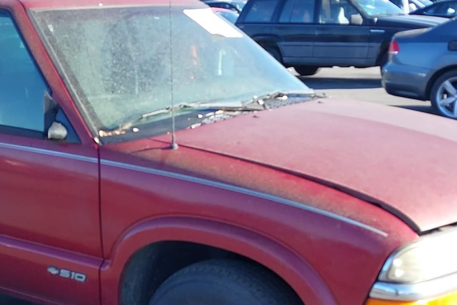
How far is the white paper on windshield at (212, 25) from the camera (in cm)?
469.9
